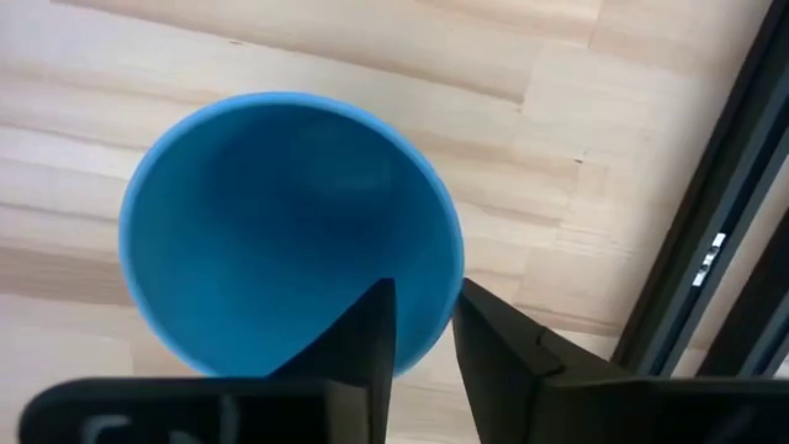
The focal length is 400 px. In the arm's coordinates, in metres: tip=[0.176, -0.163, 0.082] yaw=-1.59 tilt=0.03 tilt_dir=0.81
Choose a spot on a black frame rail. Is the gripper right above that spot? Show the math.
Black frame rail: pixel (714, 247)
Spot straight below the gripper: (432, 292)
Offset right in the image ≈ 0.143 m
Offset up in the image ≈ -0.020 m (as if seen from straight overhead; perspective puts the point's pixel above the landing spot)
Image right, in the arm's axes = (cos(yaw), sin(yaw)) = (cos(-1.59), sin(-1.59)) = (-0.019, -1.000)
Image up, in the arm's axes = (-sin(yaw), cos(yaw)) = (1.000, -0.019)
Move = offset right * image right + offset up * image up = 0.143 * (-0.019, -1.000) + (-0.020) * (1.000, -0.019) = (-0.023, -0.143) m
Target = tip + move = (0.176, -0.163) + (-0.023, -0.143) = (0.153, -0.306) m
Length of the move = sqrt((-0.023)^2 + (-0.143)^2) = 0.145 m
Lined up (within 0.02 m)? 0.145 >= 0.02, so no
